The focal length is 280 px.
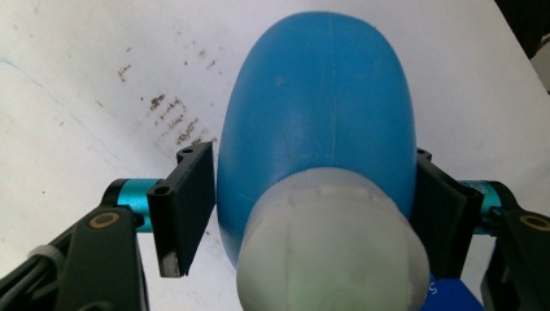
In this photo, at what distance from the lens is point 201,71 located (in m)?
0.221

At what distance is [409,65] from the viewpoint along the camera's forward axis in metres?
0.216

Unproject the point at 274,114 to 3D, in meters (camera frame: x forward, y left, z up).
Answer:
(0.080, 0.000, 0.012)

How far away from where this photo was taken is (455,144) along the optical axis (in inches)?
9.17

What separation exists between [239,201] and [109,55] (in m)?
0.203

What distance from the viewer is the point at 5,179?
0.829 ft

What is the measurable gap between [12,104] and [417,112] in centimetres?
33.3

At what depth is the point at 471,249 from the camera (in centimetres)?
26.1

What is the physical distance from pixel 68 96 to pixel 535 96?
37.6 cm

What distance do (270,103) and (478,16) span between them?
215mm

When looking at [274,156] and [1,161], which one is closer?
[274,156]

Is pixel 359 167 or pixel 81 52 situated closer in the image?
pixel 359 167

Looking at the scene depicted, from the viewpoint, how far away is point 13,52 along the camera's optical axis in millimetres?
221

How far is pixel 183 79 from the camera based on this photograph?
22.3cm

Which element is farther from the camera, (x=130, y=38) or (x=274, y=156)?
(x=130, y=38)

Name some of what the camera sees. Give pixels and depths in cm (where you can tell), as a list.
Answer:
- bottle (318, 110): 7.8 cm
- whitish cap (331, 253)

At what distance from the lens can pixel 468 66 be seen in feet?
0.708

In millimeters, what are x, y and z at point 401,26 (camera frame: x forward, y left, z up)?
(209, -94, 97)
